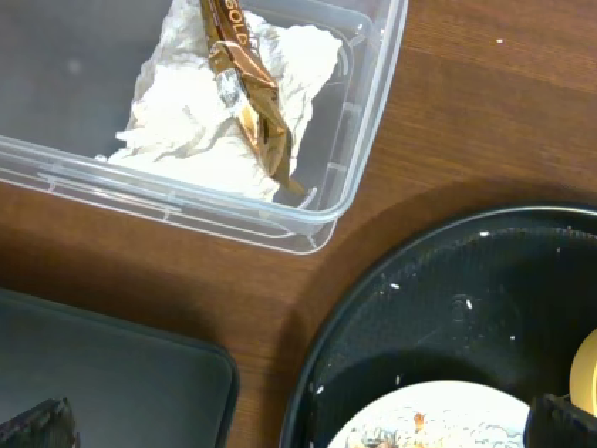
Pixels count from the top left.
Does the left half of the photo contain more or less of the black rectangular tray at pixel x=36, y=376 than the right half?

more

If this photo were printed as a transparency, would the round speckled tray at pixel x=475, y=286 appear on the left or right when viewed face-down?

left

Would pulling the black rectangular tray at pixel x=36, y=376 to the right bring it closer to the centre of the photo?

yes

